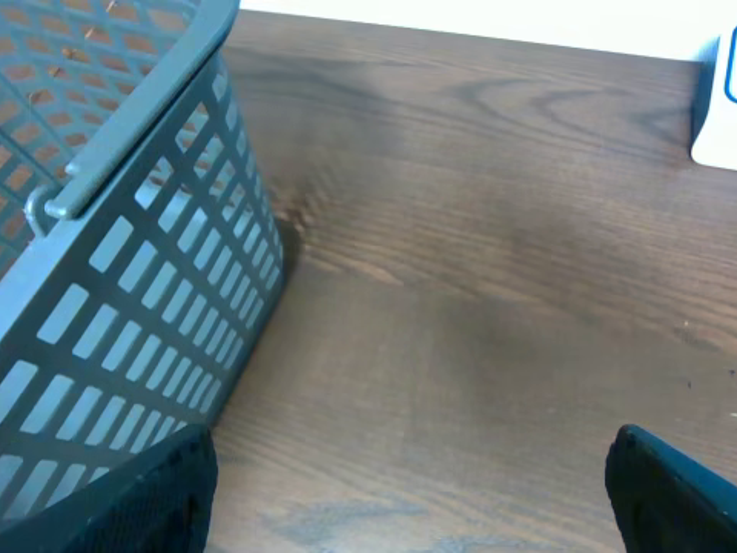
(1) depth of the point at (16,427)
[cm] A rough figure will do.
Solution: About 22 cm.
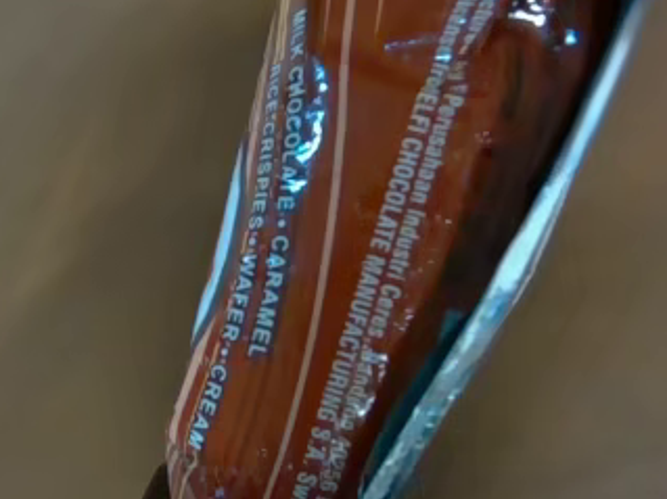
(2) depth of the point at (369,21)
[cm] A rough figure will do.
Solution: About 6 cm.
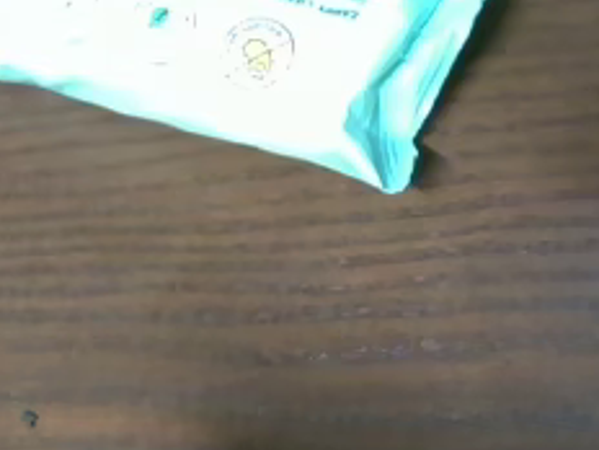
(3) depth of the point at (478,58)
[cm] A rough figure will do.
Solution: About 16 cm.
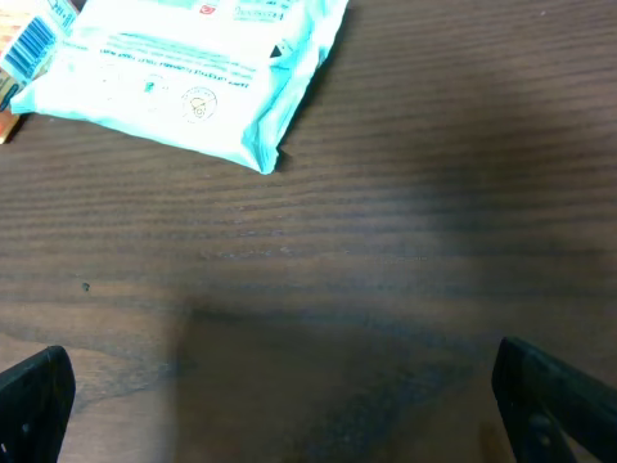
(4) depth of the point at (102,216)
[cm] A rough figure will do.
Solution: About 15 cm.
